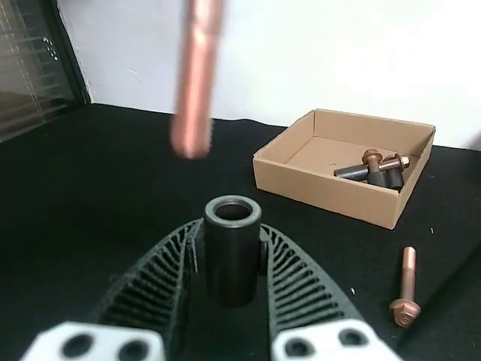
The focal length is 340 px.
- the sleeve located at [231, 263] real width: 0.8in
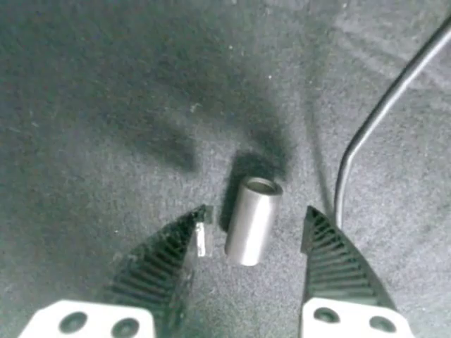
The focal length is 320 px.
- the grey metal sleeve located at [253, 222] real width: 0.9in
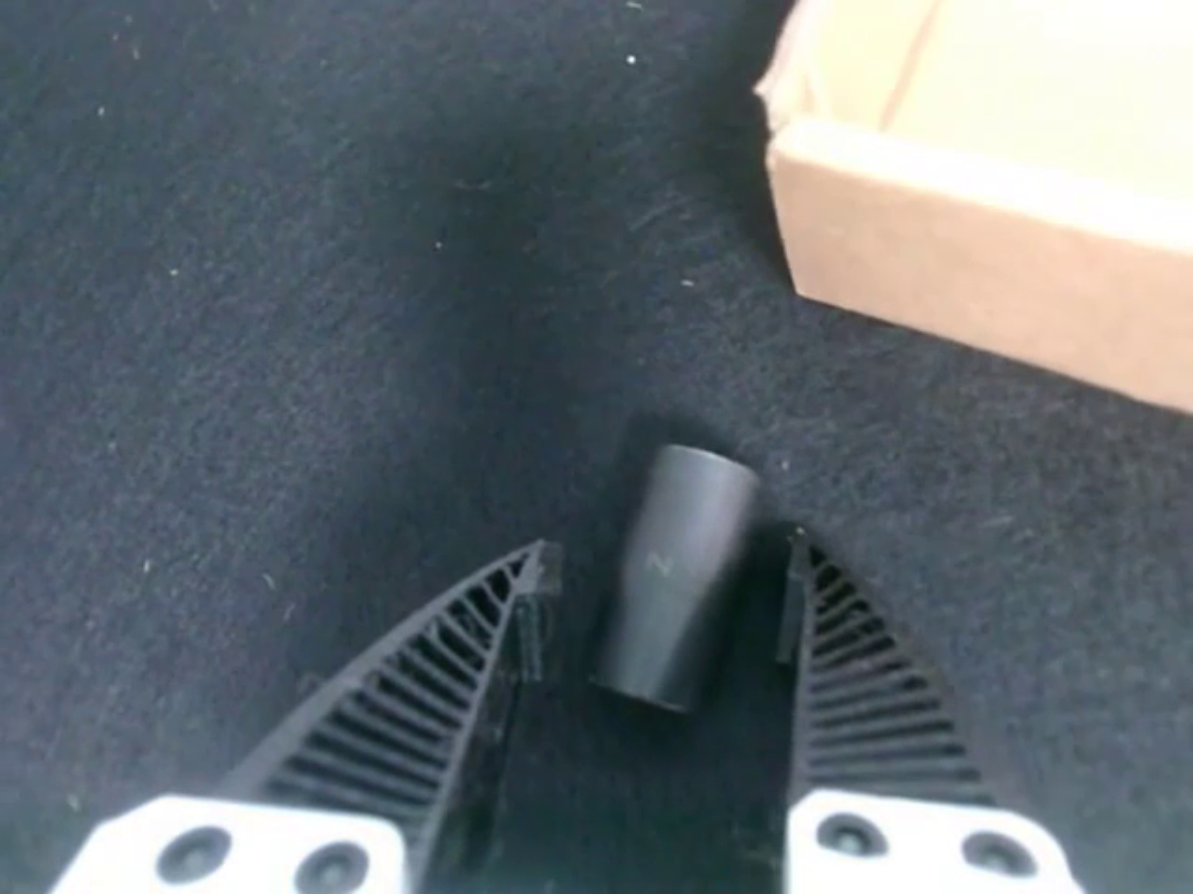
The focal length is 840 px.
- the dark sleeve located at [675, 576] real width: 0.7in
